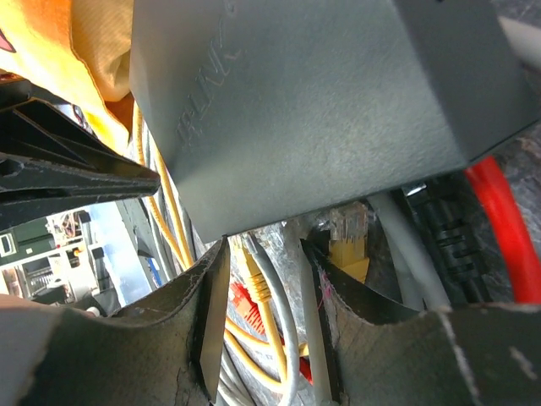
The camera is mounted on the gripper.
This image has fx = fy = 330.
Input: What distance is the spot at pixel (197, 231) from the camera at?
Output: 7.0 in
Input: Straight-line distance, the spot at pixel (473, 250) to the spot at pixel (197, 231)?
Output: 5.2 in
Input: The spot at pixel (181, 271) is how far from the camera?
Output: 12.5 in
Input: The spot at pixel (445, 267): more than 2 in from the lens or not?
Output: Yes
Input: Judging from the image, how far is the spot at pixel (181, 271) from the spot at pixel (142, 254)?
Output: 4.7 in
